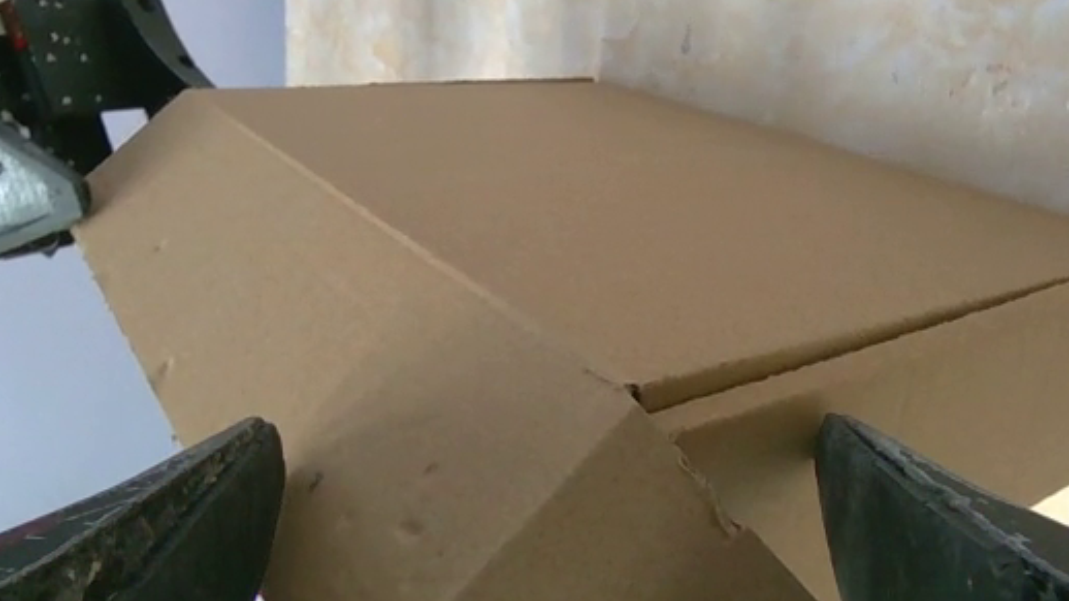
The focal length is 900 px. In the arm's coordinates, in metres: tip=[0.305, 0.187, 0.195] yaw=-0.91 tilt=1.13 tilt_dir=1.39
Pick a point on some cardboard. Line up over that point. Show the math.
Cardboard: at (543, 292)
Where the gripper would land: (548, 432)
Offset right in the image ≈ -0.011 m
Offset up in the image ≈ 0.023 m
Image right, in the arm's axes = (cos(yaw), sin(yaw)) = (cos(-0.91), sin(-0.91)) = (0.614, -0.790)
Image up, in the arm's axes = (-sin(yaw), cos(yaw)) = (0.790, 0.614)
Move = offset right × image right + offset up × image up = -0.011 × (0.614, -0.790) + 0.023 × (0.790, 0.614) = (0.011, 0.023) m
New position = tip + move = (0.305, 0.187) + (0.011, 0.023) = (0.316, 0.210) m
Length of the move = √(0.011² + 0.023²) = 0.025 m
Lined up to begin with (within 0.02 m)? 0.025 ≥ 0.02, so no
